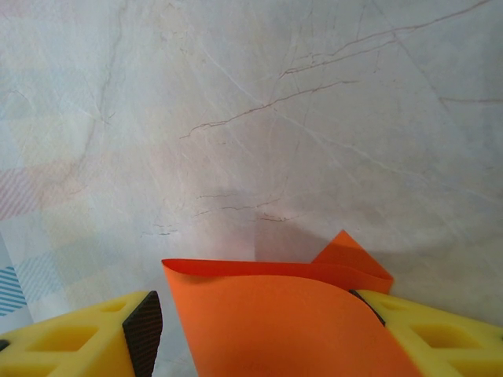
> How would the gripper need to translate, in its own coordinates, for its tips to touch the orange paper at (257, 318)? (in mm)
right 1; down 6; forward 0
